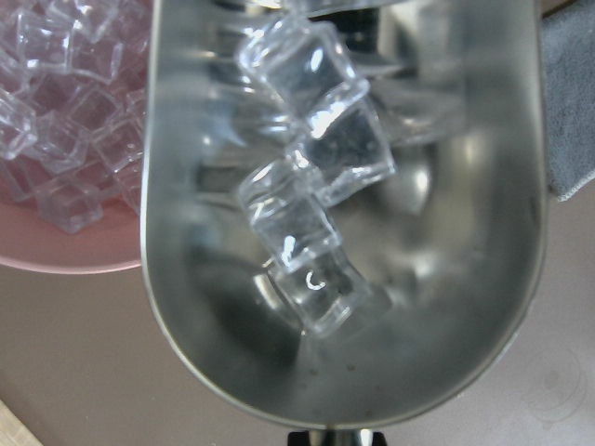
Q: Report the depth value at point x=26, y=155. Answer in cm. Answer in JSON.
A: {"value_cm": 21.4}
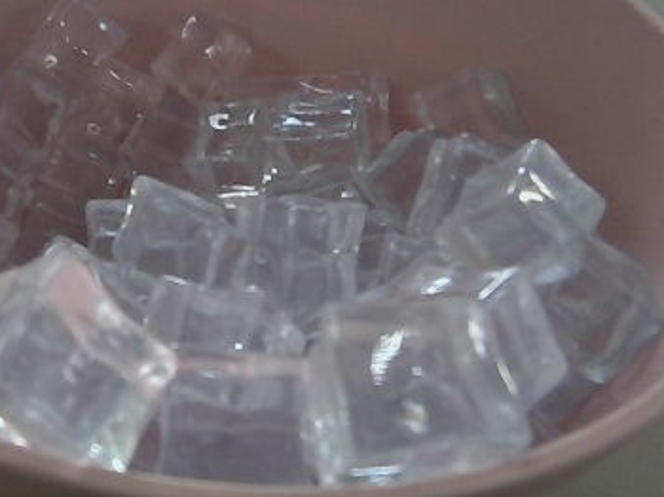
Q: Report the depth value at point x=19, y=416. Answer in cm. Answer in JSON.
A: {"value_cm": 13.4}
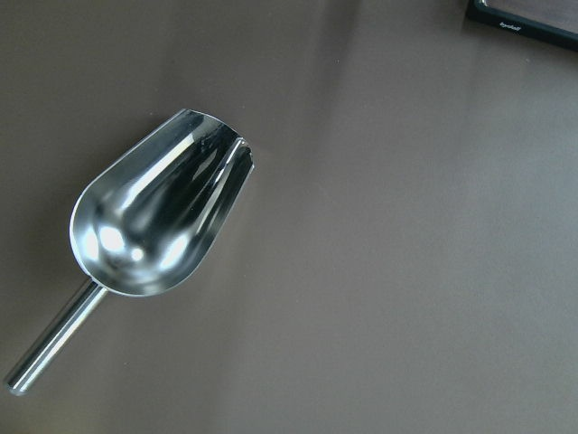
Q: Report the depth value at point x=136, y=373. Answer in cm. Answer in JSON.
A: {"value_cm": 33.8}
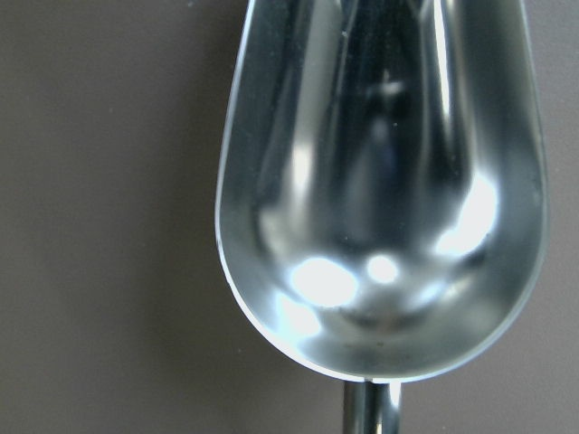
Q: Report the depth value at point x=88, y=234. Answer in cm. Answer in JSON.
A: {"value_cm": 16.5}
